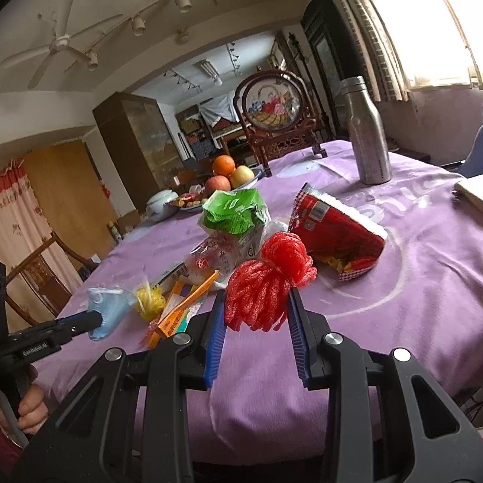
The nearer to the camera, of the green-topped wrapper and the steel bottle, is the green-topped wrapper.
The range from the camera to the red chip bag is 8.9 inches.
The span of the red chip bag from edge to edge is 2.8 inches.
